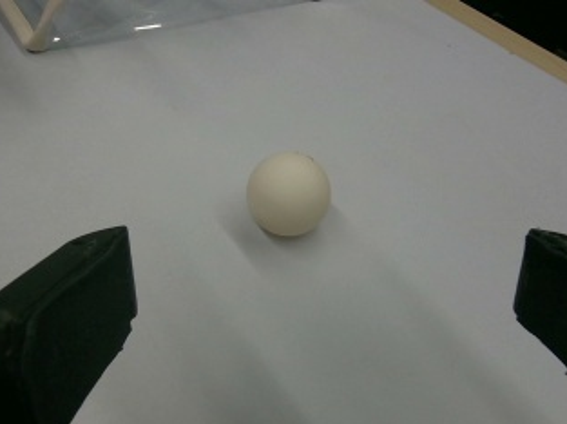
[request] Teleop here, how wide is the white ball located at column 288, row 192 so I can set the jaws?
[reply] Best guess: 38 mm.
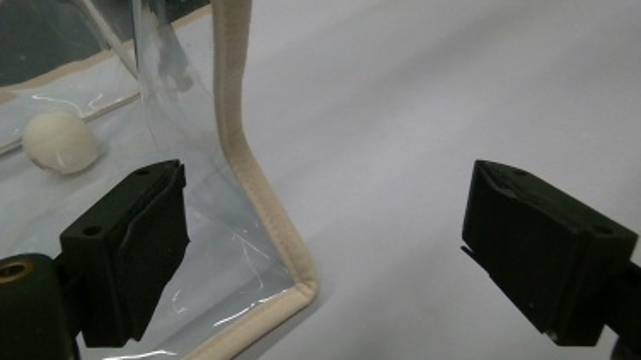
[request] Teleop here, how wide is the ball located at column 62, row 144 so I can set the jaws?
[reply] Best guess: 44 mm.
